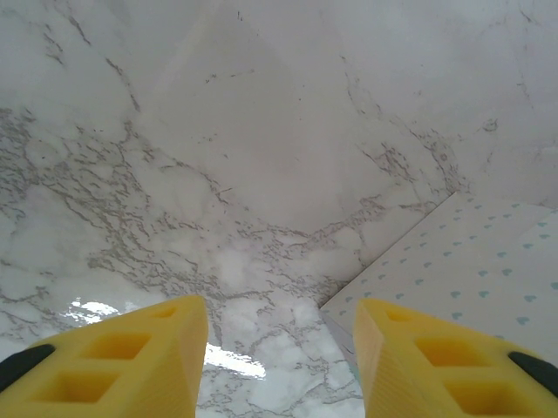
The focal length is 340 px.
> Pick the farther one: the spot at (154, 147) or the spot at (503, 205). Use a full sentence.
When the spot at (154, 147) and the spot at (503, 205) are compared by camera distance, the farther is the spot at (503, 205).
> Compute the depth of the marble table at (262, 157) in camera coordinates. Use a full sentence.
In camera coordinates, the marble table at (262, 157) has a depth of 5.8 inches.
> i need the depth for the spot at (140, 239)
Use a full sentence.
Measured from the camera, the spot at (140, 239) is 5.2 inches away.
